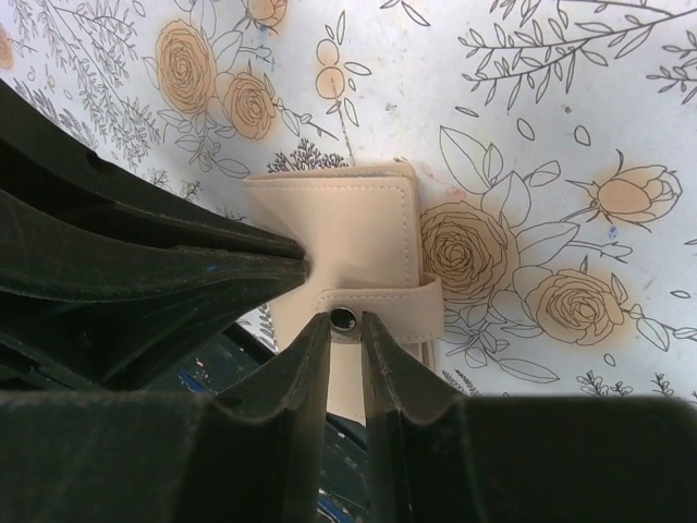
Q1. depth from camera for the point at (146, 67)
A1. 20 centimeters.

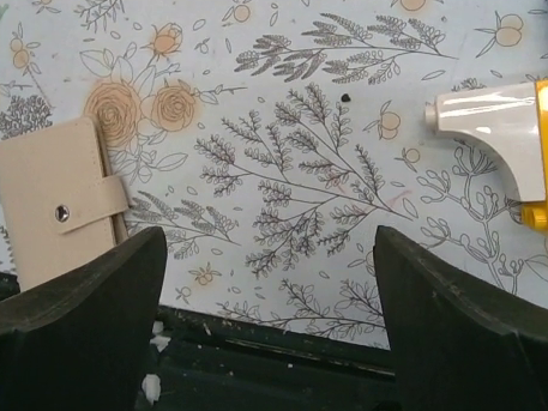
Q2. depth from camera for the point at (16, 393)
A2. 7 centimeters.

